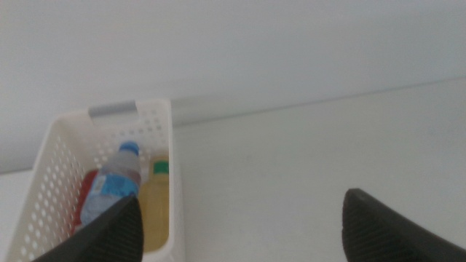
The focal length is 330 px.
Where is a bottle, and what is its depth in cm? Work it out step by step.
Pixel: (117, 180)
Opposite edges: (82, 222), (138, 159)
Size in the image = √((138 - 82)² + (222 - 159)²) = 84 px
True size ≈ 11.5 cm
Distance from the camera = focal length · true size / size in the image = 330 · 11.5 / 84 = 45.2 cm
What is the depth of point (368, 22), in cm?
56.9
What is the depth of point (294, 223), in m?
0.498
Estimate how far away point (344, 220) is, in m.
0.118
